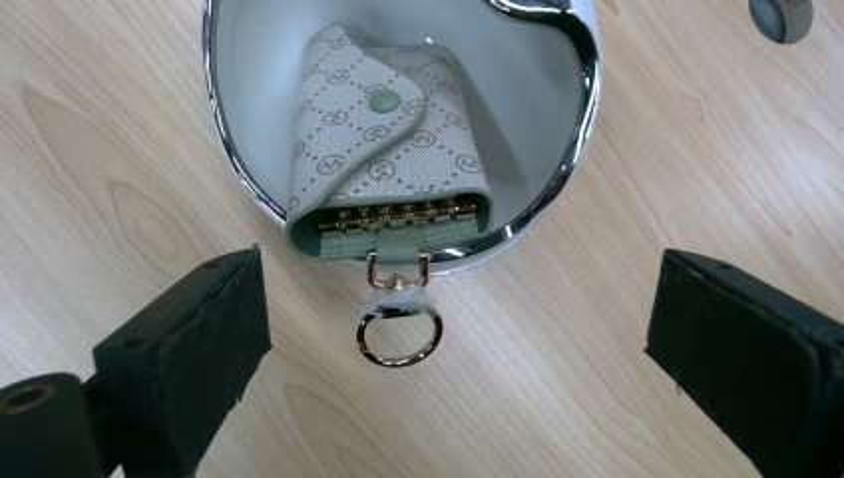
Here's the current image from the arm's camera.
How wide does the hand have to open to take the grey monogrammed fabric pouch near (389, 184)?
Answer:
Approximately 0.058 m.
